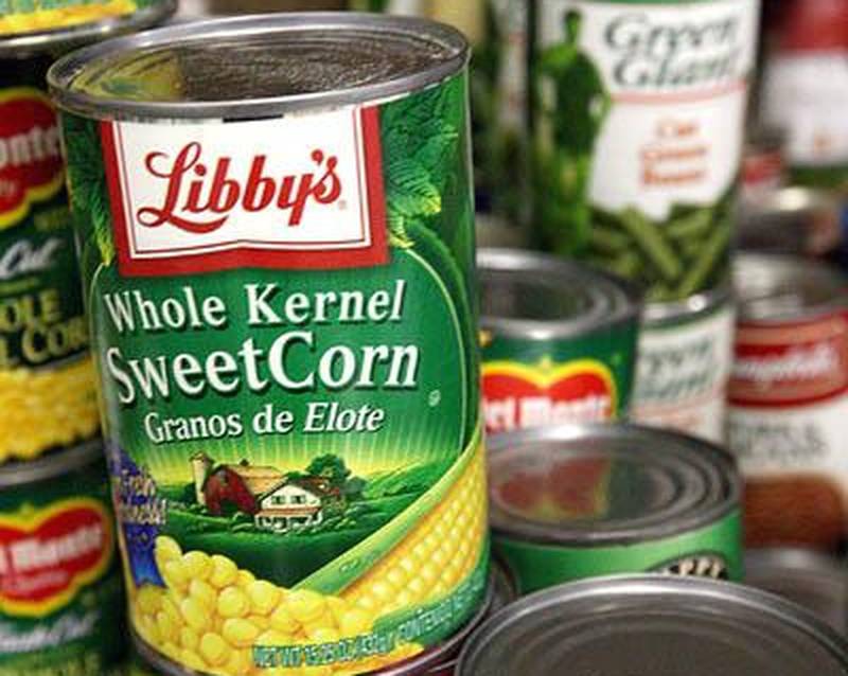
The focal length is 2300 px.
Prompt: Estimate the camera's range to the can lid at pixel 258,66. [centimeters] Number only.
Response: 45

Prompt: For this image, determine the depth of the red and white label at pixel 247,194. [centimeters] Number only.
Response: 41

Prompt: Roughly how far is the red and white label at pixel 247,194 from the can rim at pixel 242,31 in the actual scene? [centimeters] Number only.
Response: 7

Prompt: Please tell me the depth of the can rim at pixel 242,31 as seen from the camera. [centimeters] Number only.
Response: 47

Prompt: Which has the larger depth value, the spot at 166,114 or the spot at 581,403?
Response: spot at 581,403

Prompt: i need the depth for the spot at 116,270
[centimeters] Number only.
Response: 43

Prompt: What's the depth of the spot at 179,184 in this frame? [centimeters] Number only.
Response: 41

